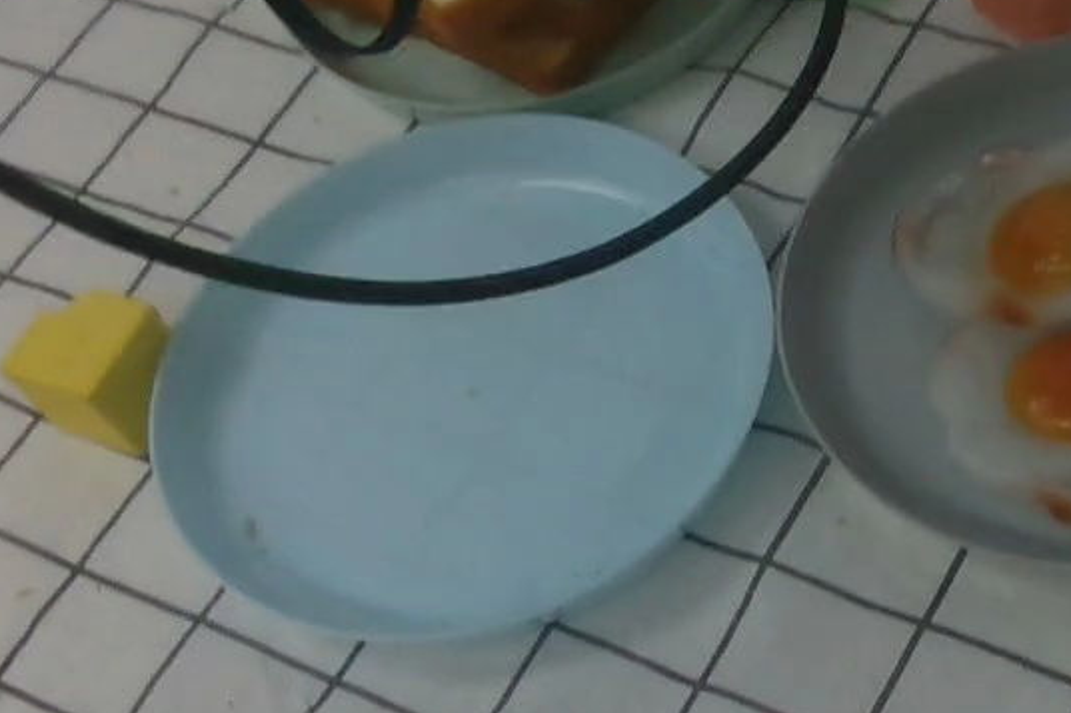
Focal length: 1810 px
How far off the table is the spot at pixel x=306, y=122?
about 0.0 centimeters

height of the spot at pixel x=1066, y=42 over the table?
about 1.9 centimeters

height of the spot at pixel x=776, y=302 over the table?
about 1.8 centimeters

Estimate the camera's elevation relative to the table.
about 42.7 centimeters

